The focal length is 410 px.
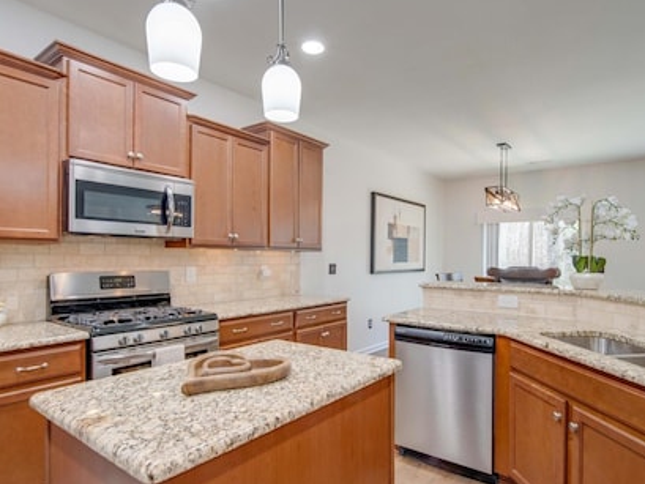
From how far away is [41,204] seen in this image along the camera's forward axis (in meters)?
2.20

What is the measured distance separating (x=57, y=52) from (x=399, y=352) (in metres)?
2.54

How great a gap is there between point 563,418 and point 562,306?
932 millimetres

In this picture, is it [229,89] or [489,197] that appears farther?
[489,197]

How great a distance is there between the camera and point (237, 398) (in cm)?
110

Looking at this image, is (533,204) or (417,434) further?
(533,204)

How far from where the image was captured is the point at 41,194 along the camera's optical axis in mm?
2201

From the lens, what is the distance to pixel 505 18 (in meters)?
2.42

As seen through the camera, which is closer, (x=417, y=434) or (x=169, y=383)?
(x=169, y=383)

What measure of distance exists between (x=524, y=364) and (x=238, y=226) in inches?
85.8

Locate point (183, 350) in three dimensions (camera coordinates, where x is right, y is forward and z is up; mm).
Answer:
(-803, 2413, -647)

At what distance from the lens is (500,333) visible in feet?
7.07

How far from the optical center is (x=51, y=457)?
3.67 ft

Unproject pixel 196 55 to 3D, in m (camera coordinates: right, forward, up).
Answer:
(-0.38, 1.31, 0.56)

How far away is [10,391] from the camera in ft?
6.07

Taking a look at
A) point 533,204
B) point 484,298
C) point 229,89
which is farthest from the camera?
point 533,204

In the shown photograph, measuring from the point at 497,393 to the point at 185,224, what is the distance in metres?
2.17

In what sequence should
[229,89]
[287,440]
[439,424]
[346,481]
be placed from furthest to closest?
1. [229,89]
2. [439,424]
3. [346,481]
4. [287,440]

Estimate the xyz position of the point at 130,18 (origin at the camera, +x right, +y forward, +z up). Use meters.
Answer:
(-1.13, 2.58, 1.32)

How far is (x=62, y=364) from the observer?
2.00m

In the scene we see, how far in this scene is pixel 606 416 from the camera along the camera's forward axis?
151 centimetres

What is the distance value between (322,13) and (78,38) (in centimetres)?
153

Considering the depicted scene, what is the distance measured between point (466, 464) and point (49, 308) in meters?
2.60
